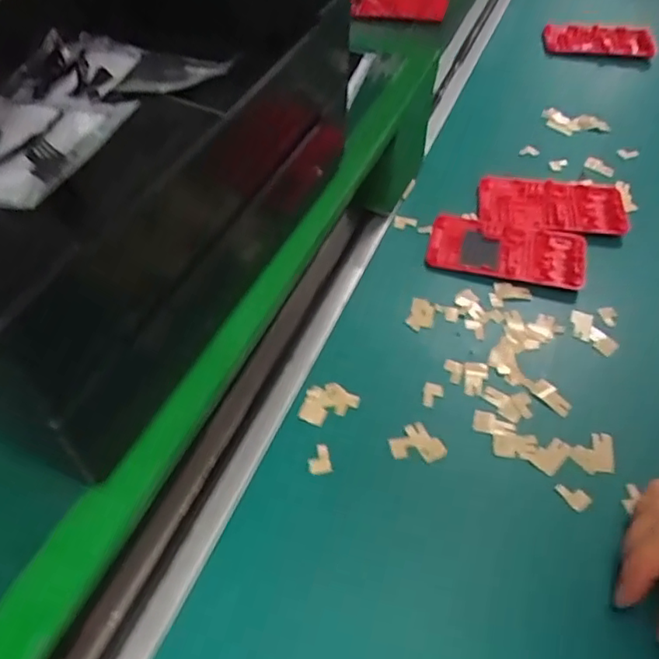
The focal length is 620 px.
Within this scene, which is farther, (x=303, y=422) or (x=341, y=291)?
(x=341, y=291)

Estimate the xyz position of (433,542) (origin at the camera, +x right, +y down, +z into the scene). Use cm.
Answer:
(6.8, 14.0, 40.7)

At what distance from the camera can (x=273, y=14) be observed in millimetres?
359

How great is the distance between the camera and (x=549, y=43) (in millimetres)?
686

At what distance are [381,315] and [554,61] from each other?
0.414 m

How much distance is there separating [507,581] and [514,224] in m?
0.277

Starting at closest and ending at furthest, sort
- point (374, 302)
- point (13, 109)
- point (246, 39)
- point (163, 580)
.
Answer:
point (13, 109), point (163, 580), point (246, 39), point (374, 302)

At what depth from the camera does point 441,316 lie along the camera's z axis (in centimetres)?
46.1

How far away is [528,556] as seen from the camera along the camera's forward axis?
15.47 inches

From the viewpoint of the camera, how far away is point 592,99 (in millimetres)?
686

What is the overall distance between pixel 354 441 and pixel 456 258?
0.583 ft

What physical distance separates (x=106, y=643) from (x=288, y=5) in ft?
1.178

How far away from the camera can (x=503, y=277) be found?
0.478 metres

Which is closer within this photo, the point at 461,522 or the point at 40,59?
the point at 40,59

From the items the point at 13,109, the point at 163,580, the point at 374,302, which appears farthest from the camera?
the point at 374,302

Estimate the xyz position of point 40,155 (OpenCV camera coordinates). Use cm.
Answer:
(-12.7, -7.6, 27.2)

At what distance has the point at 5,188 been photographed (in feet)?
0.845

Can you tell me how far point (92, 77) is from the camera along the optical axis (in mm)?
313

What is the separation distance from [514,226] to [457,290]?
8.0 cm

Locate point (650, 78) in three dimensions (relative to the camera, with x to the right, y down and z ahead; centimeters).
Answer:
(35.6, -27.7, 68.4)

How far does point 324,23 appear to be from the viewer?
0.352m

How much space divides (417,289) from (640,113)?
0.446 metres

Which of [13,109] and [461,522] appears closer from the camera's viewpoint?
[13,109]
